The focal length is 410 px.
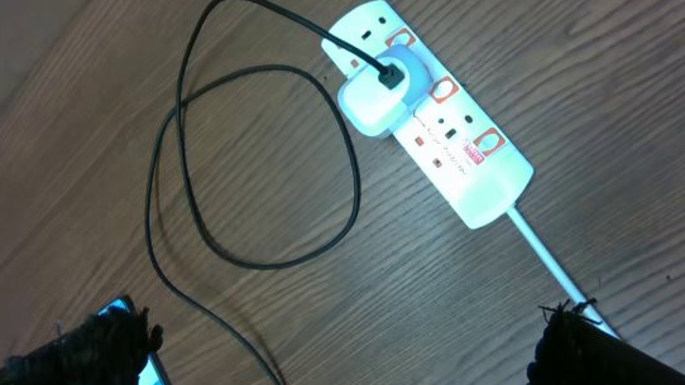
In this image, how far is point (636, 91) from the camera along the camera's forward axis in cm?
29.3

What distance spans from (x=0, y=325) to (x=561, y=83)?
2.319ft

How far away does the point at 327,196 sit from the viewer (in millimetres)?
379

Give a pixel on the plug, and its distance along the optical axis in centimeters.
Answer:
(373, 92), 30.2 centimeters

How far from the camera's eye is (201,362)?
0.433 metres

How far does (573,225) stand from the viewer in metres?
0.311

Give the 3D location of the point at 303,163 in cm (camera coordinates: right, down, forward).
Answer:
(-3.6, -2.8, 38.6)

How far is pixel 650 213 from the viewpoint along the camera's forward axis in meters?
0.293

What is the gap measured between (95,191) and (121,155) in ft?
0.190

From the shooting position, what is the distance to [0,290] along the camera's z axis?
0.540 m

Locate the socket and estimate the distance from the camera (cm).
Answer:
(458,145), 31.2 cm

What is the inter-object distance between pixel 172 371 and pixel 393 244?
11.24 inches

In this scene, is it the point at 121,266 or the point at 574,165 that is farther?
the point at 121,266

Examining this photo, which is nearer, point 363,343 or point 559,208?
point 559,208

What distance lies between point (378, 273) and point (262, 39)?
250mm

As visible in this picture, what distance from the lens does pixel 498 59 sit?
0.325 meters

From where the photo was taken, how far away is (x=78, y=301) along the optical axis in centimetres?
49.1

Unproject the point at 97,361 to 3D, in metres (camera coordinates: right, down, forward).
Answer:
(-0.046, 0.032, 0.077)
